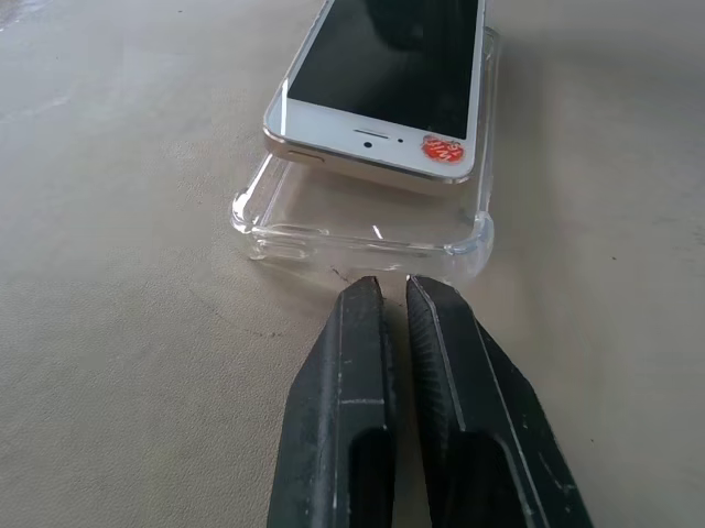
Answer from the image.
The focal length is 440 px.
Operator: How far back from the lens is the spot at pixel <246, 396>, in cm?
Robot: 9.0 cm, roughly.
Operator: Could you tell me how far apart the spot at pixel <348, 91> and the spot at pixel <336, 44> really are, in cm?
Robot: Just about 2.2 cm.
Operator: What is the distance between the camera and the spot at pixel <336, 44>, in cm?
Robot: Depth: 12.8 cm.
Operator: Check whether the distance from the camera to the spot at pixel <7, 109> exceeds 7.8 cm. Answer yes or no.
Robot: yes
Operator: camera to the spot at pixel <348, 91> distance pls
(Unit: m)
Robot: About 0.118 m.
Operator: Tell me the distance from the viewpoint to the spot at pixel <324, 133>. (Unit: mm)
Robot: Its depth is about 108 mm.
